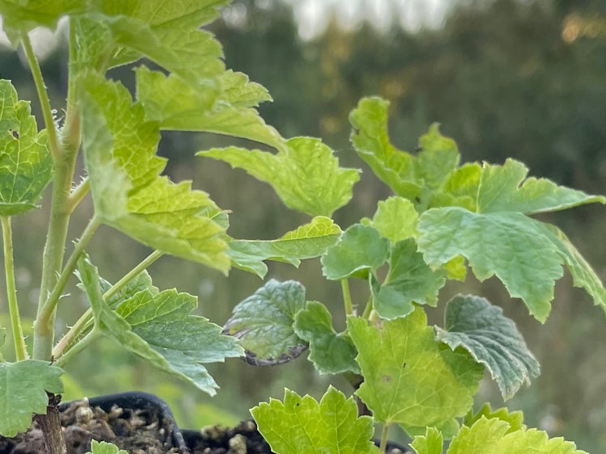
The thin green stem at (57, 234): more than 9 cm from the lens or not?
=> Yes
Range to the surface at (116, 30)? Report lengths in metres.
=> Approx. 0.200 m
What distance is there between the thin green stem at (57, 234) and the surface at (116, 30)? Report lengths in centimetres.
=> Approx. 4.5 cm
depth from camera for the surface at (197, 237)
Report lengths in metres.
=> Approx. 0.204 m
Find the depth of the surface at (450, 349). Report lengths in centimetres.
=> Approx. 25.2 cm
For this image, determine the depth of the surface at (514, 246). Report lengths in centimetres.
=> Approx. 23.3 cm
